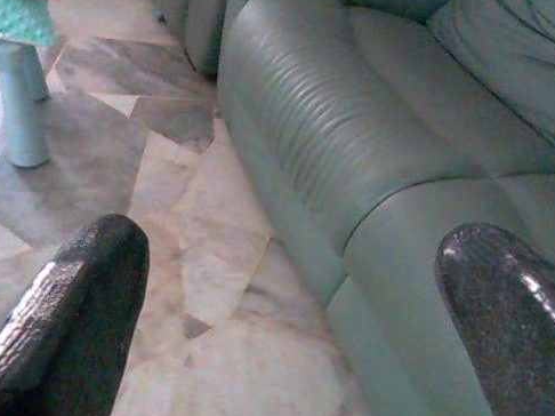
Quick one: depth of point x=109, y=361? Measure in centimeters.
Roughly 7.7 centimeters.

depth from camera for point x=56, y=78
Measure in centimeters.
Its depth is about 130.7 centimeters.

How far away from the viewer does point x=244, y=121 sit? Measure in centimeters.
Around 101.1 centimeters.

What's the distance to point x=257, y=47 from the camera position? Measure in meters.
0.892 meters from the camera.

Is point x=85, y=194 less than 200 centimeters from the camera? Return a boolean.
True

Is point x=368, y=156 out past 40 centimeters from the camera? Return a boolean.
True

